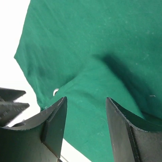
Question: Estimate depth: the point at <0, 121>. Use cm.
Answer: about 28.6 cm

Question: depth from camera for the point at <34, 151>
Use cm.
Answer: about 6.3 cm

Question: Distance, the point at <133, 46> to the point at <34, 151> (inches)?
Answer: about 6.6 in

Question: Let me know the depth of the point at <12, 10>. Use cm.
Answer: about 38.2 cm

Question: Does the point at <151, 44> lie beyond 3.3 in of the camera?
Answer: yes

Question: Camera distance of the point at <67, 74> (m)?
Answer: about 0.306 m

